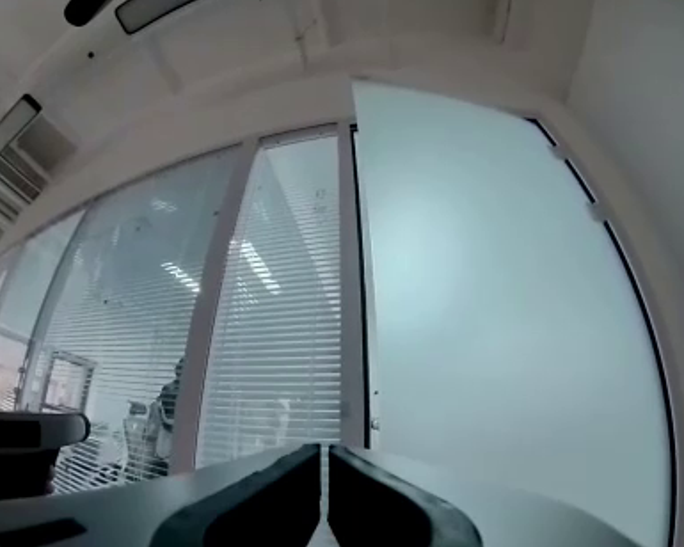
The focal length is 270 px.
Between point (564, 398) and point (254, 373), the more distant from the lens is point (254, 373).
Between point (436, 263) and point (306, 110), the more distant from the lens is point (306, 110).
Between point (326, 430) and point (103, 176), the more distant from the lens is point (103, 176).
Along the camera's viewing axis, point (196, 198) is 104.6 centimetres out.
